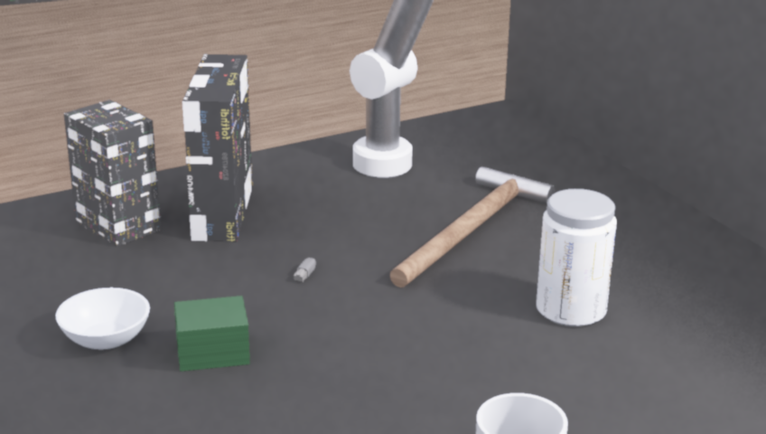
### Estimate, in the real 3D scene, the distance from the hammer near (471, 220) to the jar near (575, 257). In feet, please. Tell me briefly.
Best guess: 0.8 feet.

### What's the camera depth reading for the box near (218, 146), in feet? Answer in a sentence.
It's roughly 5.1 feet from the lens.

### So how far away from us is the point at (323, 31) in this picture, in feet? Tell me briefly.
About 14.0 feet.

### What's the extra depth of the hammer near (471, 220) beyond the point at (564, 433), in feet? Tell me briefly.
Around 1.7 feet deeper.

